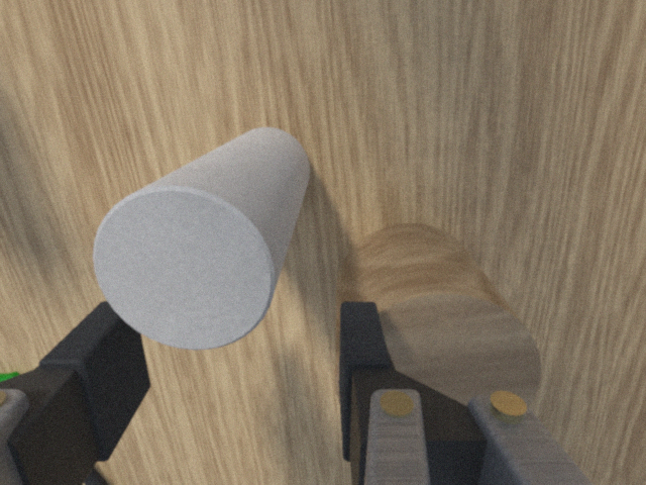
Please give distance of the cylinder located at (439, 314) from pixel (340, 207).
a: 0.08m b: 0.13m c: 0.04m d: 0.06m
d
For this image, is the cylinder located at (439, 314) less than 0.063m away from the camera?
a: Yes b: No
b
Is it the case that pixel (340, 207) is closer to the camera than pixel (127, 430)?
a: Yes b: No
a
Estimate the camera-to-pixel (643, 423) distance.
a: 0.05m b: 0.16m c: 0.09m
b
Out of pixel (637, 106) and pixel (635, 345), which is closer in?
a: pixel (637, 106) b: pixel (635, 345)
a
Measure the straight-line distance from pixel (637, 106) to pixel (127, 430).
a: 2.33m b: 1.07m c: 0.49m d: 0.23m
d
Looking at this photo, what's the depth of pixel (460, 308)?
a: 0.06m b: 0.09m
b
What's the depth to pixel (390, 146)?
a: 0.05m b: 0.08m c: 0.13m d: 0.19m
c
